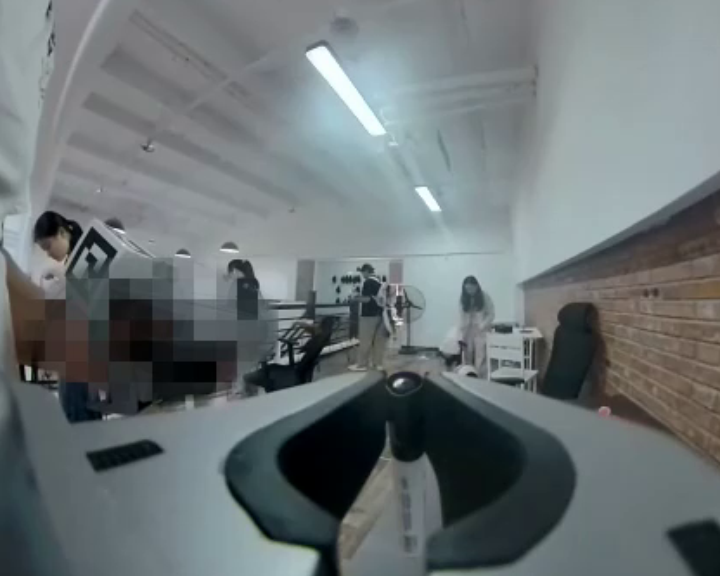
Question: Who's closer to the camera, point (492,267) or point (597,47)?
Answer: point (597,47)

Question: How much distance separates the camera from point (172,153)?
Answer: 3.73 meters

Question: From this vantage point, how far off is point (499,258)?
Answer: 4.62 meters

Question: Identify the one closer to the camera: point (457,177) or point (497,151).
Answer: point (497,151)

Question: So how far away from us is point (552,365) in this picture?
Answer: 1.44 meters

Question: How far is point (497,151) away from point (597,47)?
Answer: 2.79 meters

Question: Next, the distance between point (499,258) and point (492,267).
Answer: 0.22 meters

